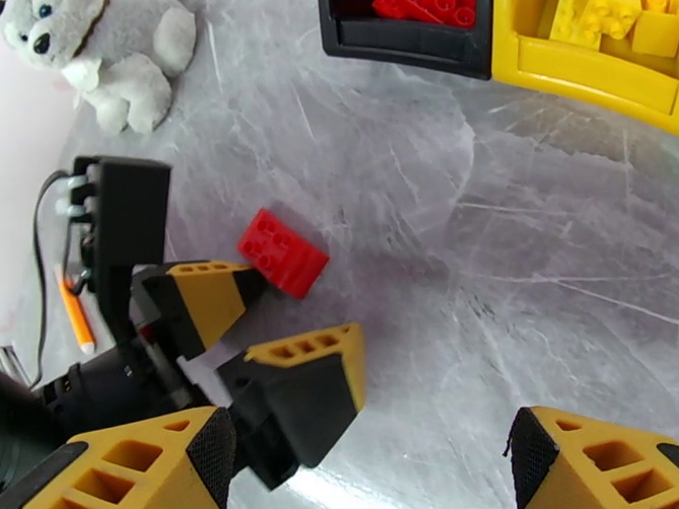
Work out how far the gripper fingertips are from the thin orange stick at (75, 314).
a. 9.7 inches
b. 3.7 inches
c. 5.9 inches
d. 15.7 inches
d

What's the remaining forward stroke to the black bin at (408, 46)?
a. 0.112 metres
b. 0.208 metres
b

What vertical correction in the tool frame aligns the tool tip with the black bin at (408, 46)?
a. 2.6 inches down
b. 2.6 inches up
b

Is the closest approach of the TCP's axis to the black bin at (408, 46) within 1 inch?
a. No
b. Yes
a

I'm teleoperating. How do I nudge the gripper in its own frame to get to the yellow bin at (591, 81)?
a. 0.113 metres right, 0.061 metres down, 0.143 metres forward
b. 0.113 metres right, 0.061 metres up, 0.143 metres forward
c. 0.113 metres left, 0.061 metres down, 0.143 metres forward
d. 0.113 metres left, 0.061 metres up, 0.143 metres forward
b

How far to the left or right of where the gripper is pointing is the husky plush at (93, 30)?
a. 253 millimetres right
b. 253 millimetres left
b

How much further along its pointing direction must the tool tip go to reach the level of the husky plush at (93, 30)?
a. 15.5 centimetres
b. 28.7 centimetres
b

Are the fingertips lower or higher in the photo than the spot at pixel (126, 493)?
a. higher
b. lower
a

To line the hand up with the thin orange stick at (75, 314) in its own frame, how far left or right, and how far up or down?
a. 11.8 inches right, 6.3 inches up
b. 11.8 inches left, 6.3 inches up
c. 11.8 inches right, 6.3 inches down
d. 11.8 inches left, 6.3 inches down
d

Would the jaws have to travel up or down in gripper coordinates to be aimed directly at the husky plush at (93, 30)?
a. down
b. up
b

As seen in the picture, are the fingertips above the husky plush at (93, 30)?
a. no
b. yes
a

